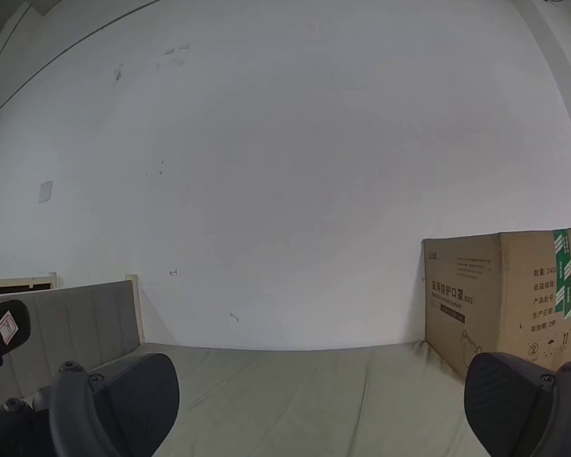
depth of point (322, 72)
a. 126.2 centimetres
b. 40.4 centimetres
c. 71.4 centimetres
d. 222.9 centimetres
a
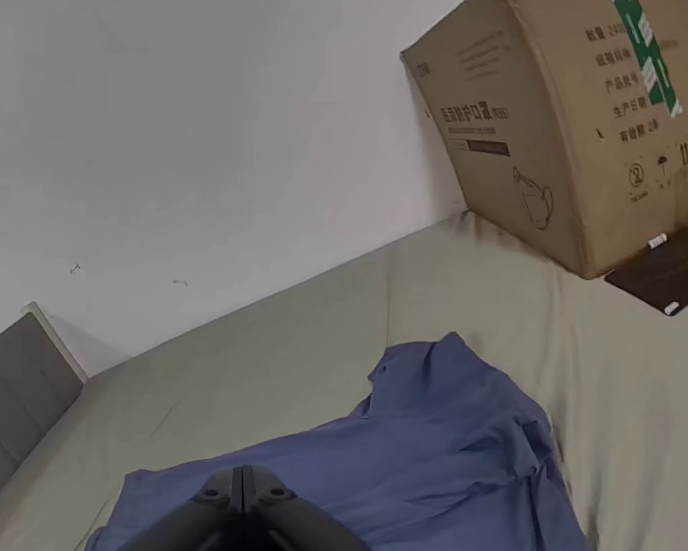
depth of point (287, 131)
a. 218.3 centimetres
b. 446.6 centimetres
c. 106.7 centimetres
c
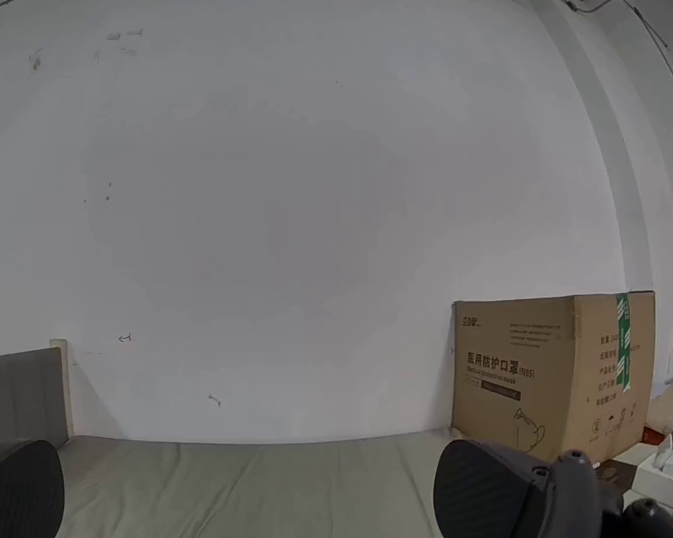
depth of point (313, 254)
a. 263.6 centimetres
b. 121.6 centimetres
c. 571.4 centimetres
b
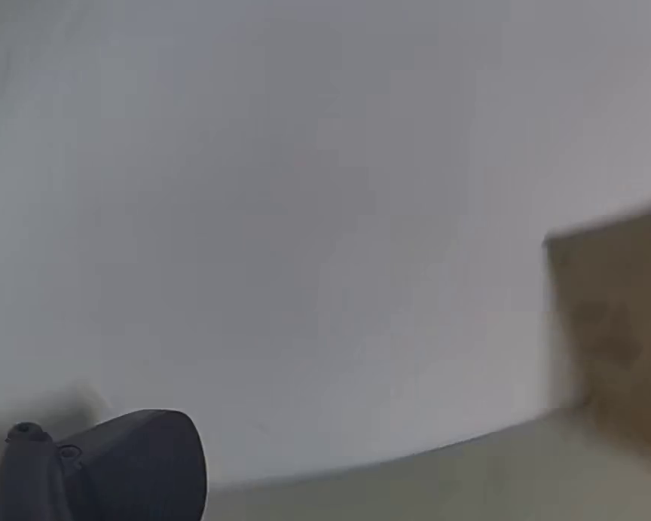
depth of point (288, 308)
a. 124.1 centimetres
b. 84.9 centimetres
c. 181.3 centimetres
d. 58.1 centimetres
a
